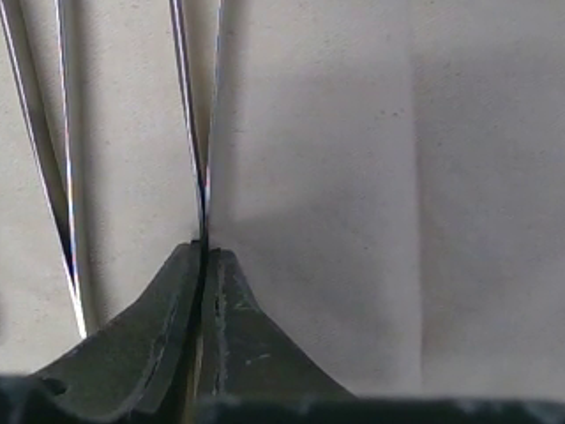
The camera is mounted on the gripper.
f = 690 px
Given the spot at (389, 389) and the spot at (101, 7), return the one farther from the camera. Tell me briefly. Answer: Probably the spot at (389, 389).
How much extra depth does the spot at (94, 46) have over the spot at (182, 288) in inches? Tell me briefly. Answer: Roughly 0.8 inches farther from the camera.
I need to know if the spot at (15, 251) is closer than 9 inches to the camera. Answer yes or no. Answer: Yes
